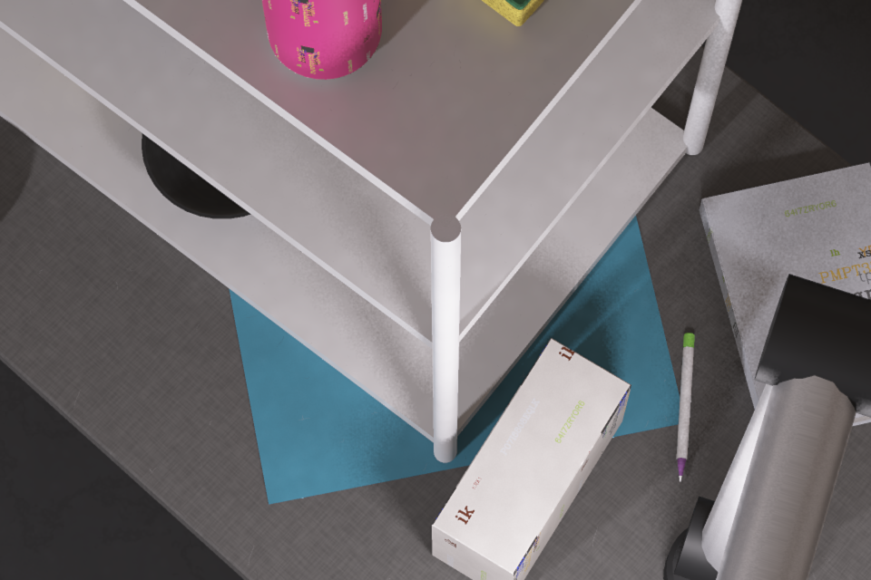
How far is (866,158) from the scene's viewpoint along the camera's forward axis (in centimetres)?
265.9

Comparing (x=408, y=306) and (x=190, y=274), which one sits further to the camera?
(x=190, y=274)

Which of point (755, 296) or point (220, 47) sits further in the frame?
point (755, 296)

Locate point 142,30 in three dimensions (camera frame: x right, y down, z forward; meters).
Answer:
(-0.199, -0.177, 1.701)

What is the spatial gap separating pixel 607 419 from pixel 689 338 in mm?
145

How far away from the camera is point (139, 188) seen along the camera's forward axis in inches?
75.53

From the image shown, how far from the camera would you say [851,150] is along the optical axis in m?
2.662

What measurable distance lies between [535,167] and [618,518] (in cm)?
31.8

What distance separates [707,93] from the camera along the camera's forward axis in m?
1.826

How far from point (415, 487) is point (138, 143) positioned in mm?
344

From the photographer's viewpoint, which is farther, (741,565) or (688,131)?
(688,131)

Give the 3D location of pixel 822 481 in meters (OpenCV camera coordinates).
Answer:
(0.197, 0.098, 1.273)

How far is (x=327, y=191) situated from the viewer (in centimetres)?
166.3

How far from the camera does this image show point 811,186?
1.908 metres

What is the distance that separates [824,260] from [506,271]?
0.347 m

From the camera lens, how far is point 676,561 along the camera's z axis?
1805mm

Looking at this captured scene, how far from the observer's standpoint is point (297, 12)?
134.3cm
